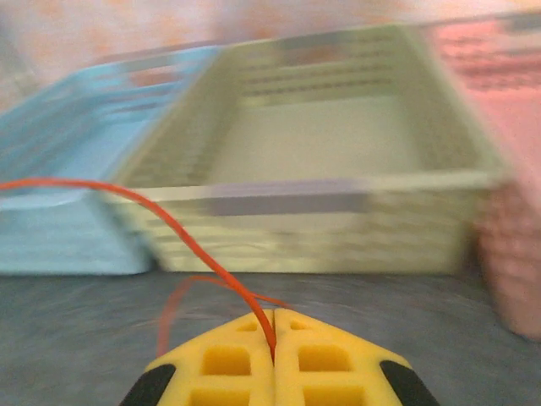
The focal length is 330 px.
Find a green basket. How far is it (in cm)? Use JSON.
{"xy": [353, 107], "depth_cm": 38.5}
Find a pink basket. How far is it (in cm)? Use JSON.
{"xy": [499, 79], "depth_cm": 33.1}
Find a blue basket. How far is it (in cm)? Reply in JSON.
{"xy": [81, 126], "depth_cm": 43.3}
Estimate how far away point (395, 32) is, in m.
0.35
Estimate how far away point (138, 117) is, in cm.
46.2
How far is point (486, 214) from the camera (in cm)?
17.4
